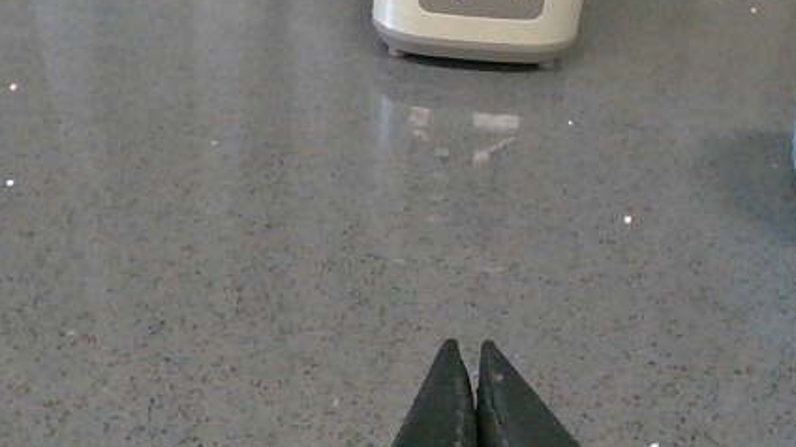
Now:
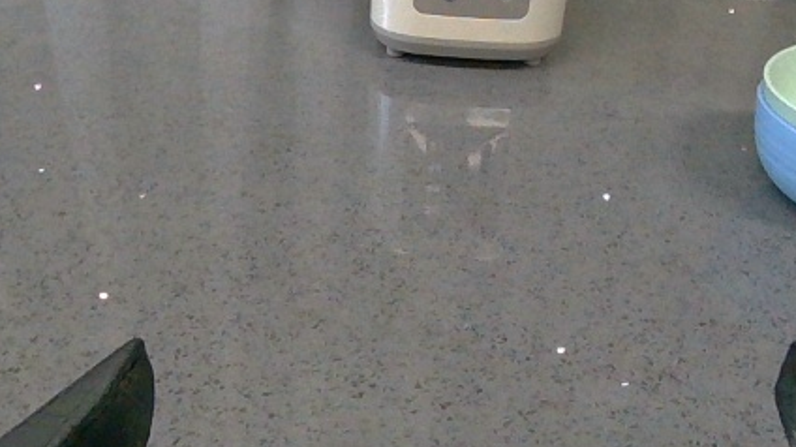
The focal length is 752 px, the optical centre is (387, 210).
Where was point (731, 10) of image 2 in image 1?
[753, 9]
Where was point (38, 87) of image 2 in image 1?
[13, 87]
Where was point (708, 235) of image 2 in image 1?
[740, 266]
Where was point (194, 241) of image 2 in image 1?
[175, 267]
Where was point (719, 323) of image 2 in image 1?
[757, 372]
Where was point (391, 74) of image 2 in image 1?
[394, 76]
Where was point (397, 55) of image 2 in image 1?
[400, 55]
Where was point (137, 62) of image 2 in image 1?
[122, 60]
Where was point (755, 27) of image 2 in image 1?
[780, 28]
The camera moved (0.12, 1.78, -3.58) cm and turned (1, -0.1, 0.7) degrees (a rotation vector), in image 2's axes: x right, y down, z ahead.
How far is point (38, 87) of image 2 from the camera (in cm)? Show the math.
Match in image 1: (13, 87)
Lens distortion: small
Without the rotation = (13, 87) rotated by (-1, 0.1, -0.7) degrees = (14, 105)
Shift in x = 14 - 38 = -24 px
Pixels from centre = 14 - 387 = -373 px
Depth = (focal length * move right - pixels from centre * move ahead) / shift = (752 * 0.12 - (-373) * (-3.58)) / (-24) = (90.24 - 1335.34) / (-24) = -1245.1 / (-24) = 51.9 cm
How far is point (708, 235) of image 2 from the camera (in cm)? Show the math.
Match in image 1: (740, 266)
Lens distortion: small
Without the rotation = (740, 266) rotated by (-1, 0.1, -0.7) degrees = (743, 275)
Shift in y = 275 - 235 = 40 px
Pixels from centre = 275 - 210 = 65 px
Depth = (focal length * move down - pixels from centre * move ahead) / shift = (752 * 1.78 - 65 * (-3.58)) / 40 = (1338.56 - (-232.7)) / 40 = 1571.26 / 40 = 39.3 cm
